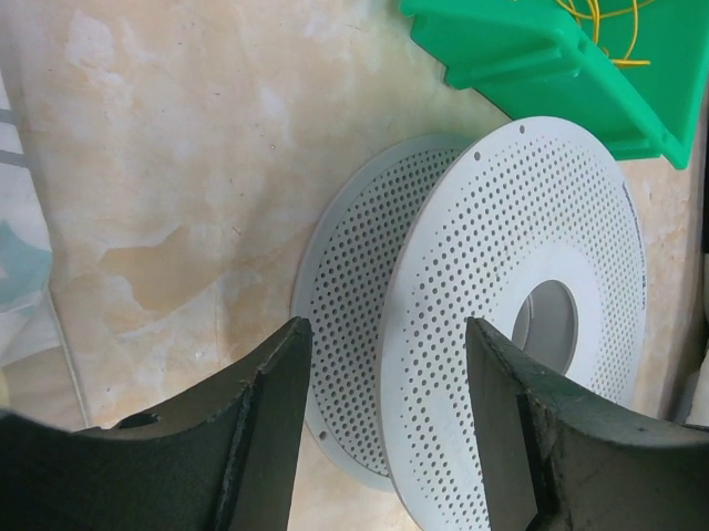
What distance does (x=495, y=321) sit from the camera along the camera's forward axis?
0.191 meters

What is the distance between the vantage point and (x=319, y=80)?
211mm

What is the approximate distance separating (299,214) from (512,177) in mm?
91

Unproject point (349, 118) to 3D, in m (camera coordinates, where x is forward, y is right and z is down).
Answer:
(0.222, -0.002, -0.068)

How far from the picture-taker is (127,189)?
17.2cm

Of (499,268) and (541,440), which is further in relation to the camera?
(499,268)

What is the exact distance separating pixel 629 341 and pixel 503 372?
208 mm

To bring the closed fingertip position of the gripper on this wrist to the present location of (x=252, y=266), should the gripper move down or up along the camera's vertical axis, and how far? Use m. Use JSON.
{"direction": "up", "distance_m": 0.019}

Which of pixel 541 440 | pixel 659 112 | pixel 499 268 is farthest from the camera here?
pixel 659 112

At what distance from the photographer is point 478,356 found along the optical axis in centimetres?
12.7

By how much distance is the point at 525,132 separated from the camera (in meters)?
0.191

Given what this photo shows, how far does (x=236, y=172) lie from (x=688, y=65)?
0.262 metres

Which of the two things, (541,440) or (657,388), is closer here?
(541,440)

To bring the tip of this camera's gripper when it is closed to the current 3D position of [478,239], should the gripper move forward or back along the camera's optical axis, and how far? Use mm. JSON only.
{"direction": "forward", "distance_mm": 31}

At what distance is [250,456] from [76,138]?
0.130 metres

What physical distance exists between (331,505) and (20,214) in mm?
181

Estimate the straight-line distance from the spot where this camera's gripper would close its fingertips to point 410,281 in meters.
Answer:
0.022

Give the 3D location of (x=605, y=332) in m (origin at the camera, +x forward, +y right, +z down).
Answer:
(0.245, 0.134, 0.036)

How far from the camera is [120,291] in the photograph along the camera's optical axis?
17.4 cm

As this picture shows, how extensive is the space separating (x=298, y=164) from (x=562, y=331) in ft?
0.496

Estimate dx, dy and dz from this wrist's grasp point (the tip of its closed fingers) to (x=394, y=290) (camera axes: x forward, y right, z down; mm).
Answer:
(11, 3, -11)

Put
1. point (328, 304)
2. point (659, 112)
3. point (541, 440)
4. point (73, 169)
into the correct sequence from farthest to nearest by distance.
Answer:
point (659, 112)
point (328, 304)
point (73, 169)
point (541, 440)

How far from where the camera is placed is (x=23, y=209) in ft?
0.492

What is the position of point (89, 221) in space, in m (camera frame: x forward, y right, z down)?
(0.167, -0.089, -0.015)

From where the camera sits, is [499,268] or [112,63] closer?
[112,63]

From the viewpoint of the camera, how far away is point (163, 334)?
0.184 m

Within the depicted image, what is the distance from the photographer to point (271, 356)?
0.109 meters
